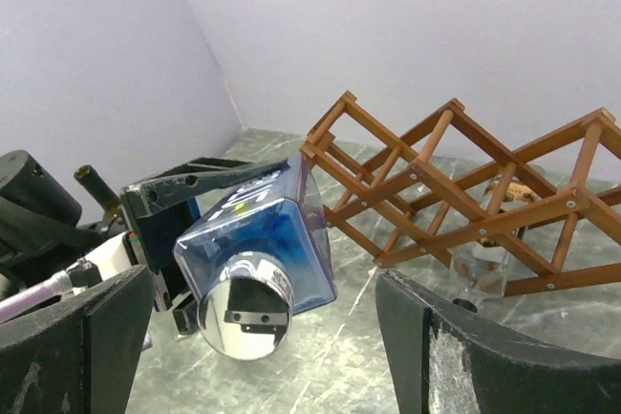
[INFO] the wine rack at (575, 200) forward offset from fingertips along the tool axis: 0.178m
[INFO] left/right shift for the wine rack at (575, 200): 0.274m right
